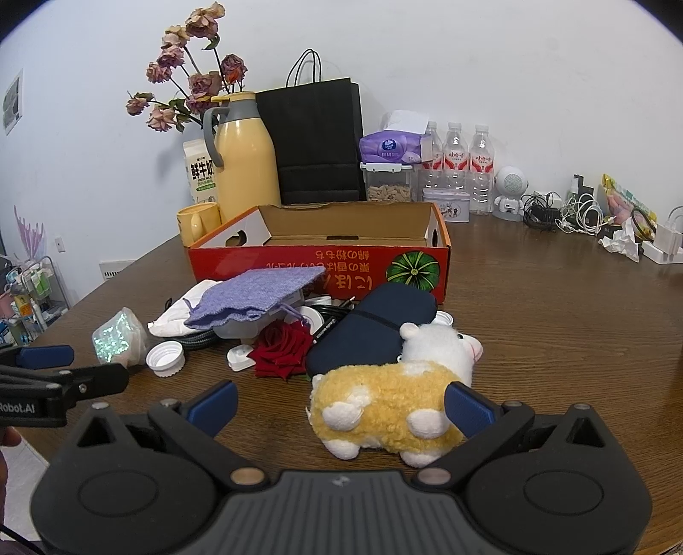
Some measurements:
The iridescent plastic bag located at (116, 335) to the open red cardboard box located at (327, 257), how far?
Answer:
roughly 0.241 metres
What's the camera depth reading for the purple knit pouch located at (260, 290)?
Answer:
roughly 0.265 metres
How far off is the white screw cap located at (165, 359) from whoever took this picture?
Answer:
roughly 0.273 metres
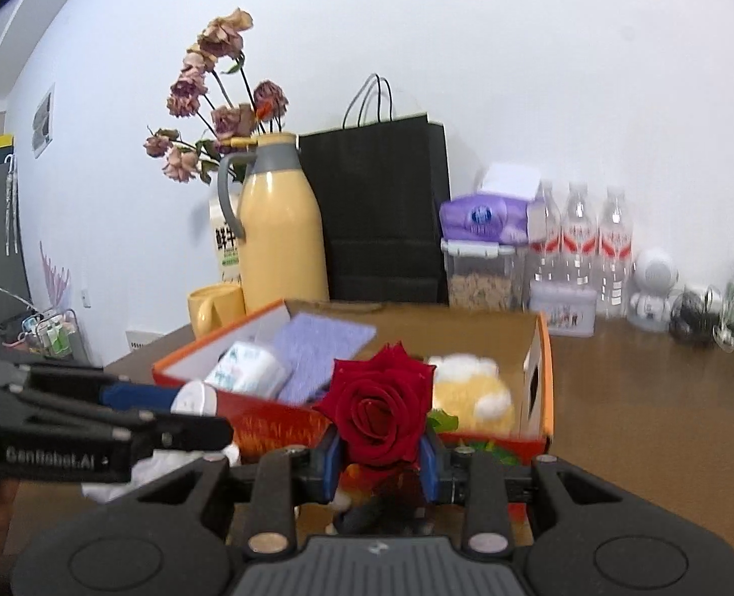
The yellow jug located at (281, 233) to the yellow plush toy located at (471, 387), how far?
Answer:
roughly 0.374 metres
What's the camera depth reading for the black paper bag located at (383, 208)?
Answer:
roughly 0.595 metres
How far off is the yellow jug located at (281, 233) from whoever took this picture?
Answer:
roughly 0.532 metres
